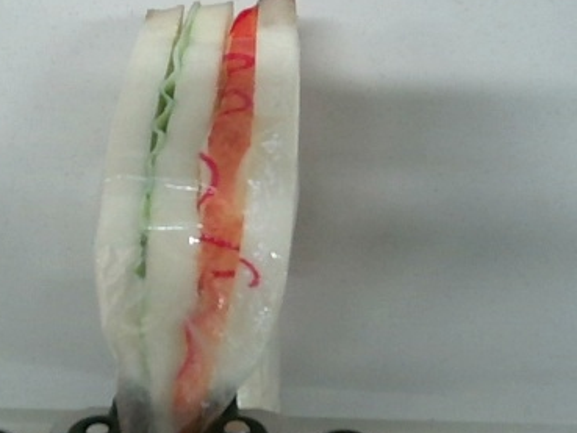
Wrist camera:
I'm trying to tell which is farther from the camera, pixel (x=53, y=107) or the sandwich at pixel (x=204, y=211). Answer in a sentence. Pixel (x=53, y=107) is further away.
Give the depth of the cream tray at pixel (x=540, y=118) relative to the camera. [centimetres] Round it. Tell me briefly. 23 centimetres or so.
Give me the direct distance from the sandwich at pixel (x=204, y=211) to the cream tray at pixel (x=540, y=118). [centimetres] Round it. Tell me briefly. ~15 centimetres
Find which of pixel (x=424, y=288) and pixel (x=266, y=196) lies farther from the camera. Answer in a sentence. It's pixel (x=424, y=288).
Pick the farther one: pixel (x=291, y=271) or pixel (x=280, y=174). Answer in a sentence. I'd go with pixel (x=291, y=271).
